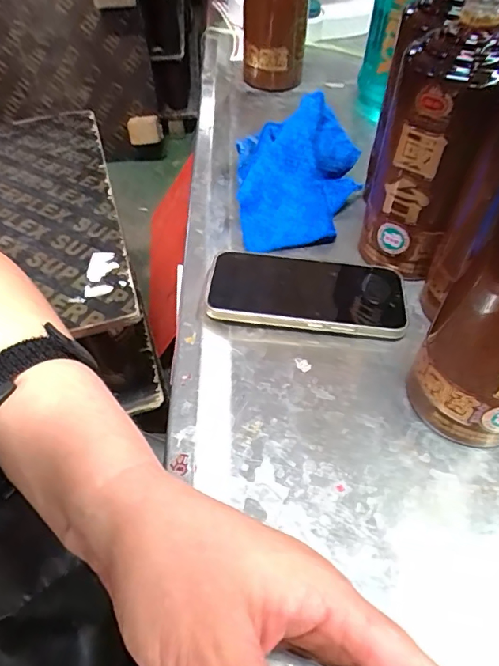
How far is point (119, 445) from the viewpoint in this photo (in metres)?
0.195

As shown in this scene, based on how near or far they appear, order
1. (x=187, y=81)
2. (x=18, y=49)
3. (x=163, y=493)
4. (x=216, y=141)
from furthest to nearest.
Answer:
1. (x=187, y=81)
2. (x=18, y=49)
3. (x=216, y=141)
4. (x=163, y=493)

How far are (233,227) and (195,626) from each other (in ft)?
1.225

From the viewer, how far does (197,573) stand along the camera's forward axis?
0.488ft

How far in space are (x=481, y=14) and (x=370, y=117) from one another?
13.15 inches

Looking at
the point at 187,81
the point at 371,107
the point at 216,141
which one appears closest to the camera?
the point at 216,141

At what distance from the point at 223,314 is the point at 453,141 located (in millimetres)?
197

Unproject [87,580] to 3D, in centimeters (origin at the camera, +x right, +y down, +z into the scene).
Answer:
(-9.0, 13.8, 25.7)

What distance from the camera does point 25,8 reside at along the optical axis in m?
1.480

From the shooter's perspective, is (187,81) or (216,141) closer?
(216,141)

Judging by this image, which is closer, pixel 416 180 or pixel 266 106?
pixel 416 180

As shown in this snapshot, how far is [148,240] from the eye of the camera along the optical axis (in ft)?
4.986

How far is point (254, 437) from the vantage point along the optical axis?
0.308 metres

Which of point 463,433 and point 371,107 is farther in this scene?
point 371,107

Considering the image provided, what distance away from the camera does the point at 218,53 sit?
749mm

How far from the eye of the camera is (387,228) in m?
0.385

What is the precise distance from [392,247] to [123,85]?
62.06 inches

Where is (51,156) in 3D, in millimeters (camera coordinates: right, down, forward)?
(-352, -314, 862)

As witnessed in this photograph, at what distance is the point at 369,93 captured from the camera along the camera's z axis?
62.5 cm

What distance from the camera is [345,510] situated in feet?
0.899

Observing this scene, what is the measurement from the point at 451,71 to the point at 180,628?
331 millimetres

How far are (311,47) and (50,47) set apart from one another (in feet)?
3.938

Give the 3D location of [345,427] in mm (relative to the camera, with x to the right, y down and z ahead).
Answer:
(64, 64, 312)
